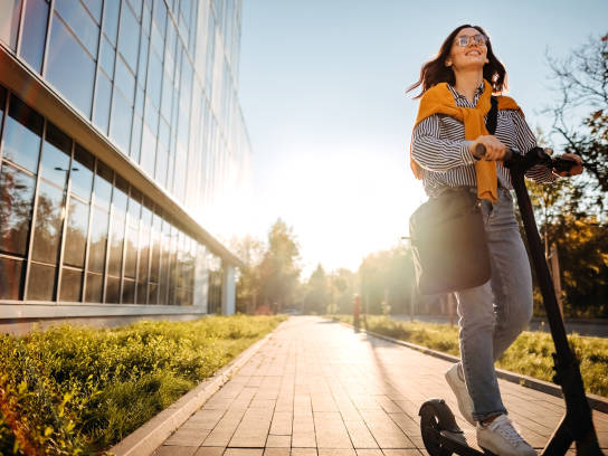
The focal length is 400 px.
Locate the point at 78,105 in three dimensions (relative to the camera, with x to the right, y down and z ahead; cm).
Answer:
(-493, -268, 883)

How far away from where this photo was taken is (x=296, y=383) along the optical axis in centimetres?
545

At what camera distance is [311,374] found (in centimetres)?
628

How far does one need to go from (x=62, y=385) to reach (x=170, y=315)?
15.5m

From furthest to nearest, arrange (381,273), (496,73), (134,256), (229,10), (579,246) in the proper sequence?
(381,273)
(229,10)
(579,246)
(134,256)
(496,73)

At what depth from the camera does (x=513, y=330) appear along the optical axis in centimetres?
202

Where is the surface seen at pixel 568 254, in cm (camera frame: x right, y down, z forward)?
(1478, 147, 2242)

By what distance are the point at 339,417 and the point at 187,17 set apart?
17658 millimetres

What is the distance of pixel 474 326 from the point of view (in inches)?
77.5

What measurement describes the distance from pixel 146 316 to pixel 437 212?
48.4 feet

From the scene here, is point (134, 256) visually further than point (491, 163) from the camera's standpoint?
Yes

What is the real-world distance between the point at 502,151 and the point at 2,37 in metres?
7.68

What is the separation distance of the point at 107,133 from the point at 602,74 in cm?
1377

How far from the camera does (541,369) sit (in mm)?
5747

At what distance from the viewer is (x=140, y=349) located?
4.80 m

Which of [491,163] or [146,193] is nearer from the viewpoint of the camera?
[491,163]

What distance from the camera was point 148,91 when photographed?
13209 millimetres

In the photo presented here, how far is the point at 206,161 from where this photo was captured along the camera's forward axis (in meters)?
21.4

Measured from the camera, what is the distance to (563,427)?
1.49 metres

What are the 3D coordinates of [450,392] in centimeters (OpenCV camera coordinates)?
(175, 196, 478)

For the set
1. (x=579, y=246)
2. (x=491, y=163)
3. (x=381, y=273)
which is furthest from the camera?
(x=381, y=273)

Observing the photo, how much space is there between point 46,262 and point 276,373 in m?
5.81

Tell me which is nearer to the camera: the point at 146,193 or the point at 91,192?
the point at 91,192
